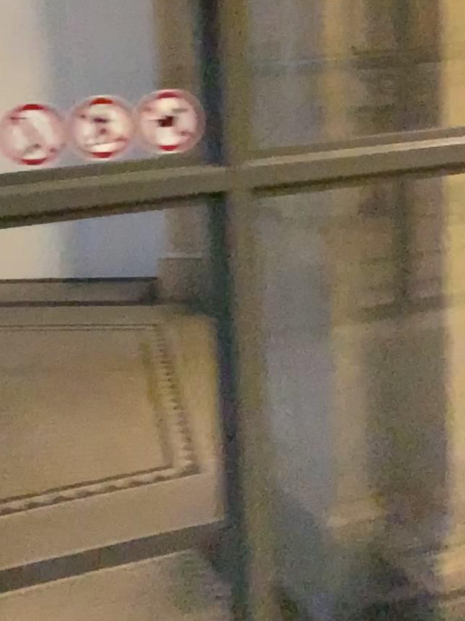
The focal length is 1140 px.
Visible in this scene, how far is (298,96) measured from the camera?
97.3 inches

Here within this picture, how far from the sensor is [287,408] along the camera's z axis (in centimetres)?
232

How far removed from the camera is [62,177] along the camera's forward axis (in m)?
1.68

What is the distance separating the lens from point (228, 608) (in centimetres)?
198

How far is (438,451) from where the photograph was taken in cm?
259

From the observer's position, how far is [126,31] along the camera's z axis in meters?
1.69

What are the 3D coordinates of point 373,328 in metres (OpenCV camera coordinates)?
(0.31, 0.04, 2.55)

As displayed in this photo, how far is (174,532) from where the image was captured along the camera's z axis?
193 centimetres

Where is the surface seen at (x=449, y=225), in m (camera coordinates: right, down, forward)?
(0.47, -0.18, 2.49)

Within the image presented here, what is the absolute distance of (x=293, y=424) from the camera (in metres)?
2.29

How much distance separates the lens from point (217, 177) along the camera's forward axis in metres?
1.80
